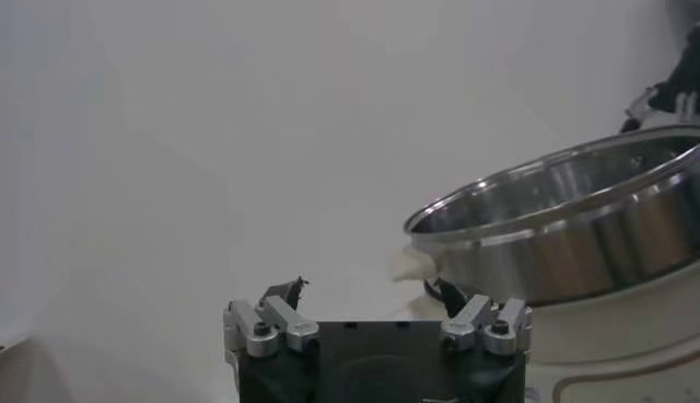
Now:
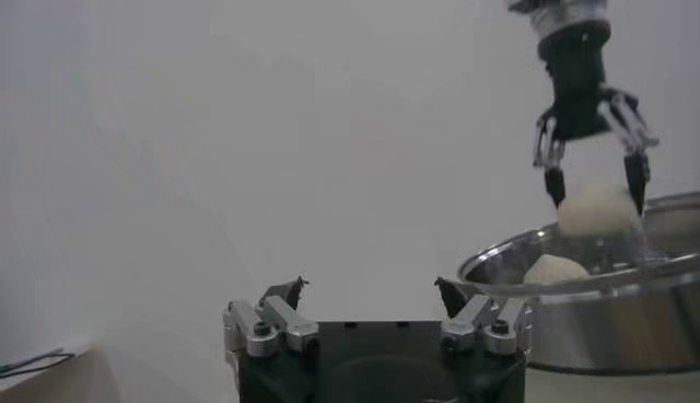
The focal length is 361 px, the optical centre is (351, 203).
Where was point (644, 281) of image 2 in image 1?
[570, 216]
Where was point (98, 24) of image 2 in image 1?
out of view
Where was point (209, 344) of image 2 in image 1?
[161, 321]
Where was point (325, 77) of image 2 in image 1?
[261, 33]
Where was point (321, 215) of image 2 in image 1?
[268, 180]
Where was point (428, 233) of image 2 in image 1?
[377, 192]
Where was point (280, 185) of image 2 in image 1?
[222, 152]
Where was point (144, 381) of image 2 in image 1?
[93, 367]
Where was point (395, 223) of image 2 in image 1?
[344, 185]
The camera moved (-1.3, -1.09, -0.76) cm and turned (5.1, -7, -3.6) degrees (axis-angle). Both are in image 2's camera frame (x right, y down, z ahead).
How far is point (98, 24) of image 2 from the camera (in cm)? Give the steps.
In image 1: out of view, so can't triangulate
Estimated depth ≈ 66.8 cm
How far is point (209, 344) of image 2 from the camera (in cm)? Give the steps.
In image 1: (161, 321)
Lens distortion: small
Without the rotation = (161, 321) rotated by (-5.1, 7, 3.6) degrees = (202, 339)
Shift in x = 202 − 209 = -7 px, too small to triangulate
Estimated depth ≈ 68.9 cm
